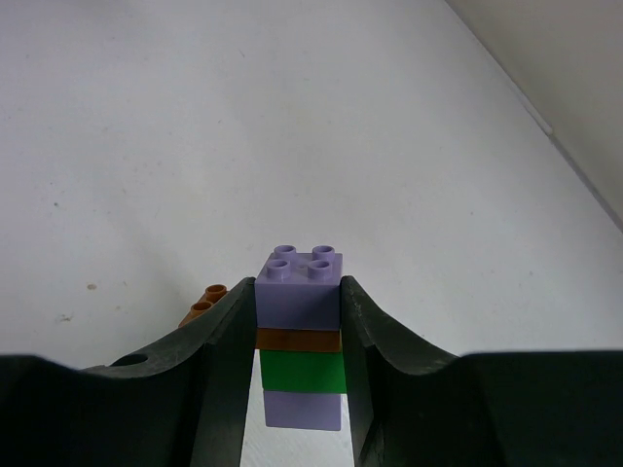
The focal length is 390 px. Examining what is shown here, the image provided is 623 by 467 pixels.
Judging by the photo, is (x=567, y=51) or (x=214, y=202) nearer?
(x=214, y=202)

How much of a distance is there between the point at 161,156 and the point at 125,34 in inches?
4.98

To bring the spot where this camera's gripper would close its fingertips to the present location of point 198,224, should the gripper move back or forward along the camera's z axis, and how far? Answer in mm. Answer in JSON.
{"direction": "forward", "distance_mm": 165}

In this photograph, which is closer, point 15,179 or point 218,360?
point 218,360

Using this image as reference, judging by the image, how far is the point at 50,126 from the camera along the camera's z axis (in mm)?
306

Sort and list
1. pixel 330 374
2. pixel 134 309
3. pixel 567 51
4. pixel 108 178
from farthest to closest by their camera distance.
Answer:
1. pixel 567 51
2. pixel 108 178
3. pixel 134 309
4. pixel 330 374

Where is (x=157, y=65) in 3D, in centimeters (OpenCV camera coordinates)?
(-14.2, -15.5, 34.6)

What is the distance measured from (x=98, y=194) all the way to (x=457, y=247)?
0.321m

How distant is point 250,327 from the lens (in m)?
0.127

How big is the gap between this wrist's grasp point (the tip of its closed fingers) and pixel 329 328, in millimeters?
20

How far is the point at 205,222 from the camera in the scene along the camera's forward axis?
317 mm

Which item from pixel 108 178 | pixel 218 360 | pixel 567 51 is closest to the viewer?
pixel 218 360

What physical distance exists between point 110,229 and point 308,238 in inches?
6.21

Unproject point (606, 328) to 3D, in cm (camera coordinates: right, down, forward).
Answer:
(30.5, 9.6, 39.5)

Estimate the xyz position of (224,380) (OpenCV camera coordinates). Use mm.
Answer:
(-21, 34, 90)

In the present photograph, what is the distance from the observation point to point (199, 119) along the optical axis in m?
0.342

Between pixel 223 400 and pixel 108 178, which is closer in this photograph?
pixel 223 400

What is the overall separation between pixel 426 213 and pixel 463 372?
0.355m

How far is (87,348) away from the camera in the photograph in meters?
0.269

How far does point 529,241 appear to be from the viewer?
40.1 cm

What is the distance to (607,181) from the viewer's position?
462 millimetres

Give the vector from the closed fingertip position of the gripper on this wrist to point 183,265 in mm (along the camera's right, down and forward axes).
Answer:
(-97, 3, 153)

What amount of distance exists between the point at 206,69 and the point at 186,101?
0.041 m

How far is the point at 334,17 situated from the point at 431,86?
0.432 ft

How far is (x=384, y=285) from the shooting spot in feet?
1.123

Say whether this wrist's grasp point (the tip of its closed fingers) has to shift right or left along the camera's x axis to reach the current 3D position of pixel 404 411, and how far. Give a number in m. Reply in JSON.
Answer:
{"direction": "right", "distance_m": 0.017}

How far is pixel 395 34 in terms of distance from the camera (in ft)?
1.431
